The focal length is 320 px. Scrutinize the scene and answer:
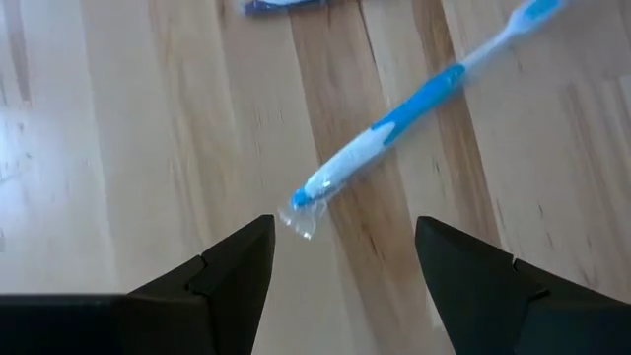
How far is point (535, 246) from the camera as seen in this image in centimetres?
16.8

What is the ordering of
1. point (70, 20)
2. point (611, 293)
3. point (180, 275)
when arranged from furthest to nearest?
point (70, 20) → point (611, 293) → point (180, 275)

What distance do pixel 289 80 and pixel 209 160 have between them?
0.067 m

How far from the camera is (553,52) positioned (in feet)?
0.570

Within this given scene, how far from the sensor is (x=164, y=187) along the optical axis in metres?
0.193

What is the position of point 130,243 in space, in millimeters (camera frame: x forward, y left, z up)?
(193, 114, -38)

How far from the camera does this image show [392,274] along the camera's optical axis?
0.175 metres

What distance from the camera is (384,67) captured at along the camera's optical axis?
0.183m

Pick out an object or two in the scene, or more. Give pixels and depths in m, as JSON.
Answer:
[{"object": "wrapped blue-and-white toothbrush", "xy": [395, 133], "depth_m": 0.176}]

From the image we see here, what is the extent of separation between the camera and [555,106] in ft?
0.563

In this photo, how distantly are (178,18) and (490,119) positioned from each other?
19.7 centimetres

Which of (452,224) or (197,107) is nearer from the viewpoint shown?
(452,224)

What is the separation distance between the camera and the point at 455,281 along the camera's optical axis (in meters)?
0.082

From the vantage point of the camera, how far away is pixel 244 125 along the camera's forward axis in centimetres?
19.0

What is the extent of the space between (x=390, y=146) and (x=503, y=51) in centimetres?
8.2

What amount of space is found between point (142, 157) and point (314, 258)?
0.400 feet

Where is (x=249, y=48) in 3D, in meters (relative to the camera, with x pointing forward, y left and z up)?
(0.193, 0.041, 0.079)

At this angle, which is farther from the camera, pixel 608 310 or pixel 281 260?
pixel 281 260
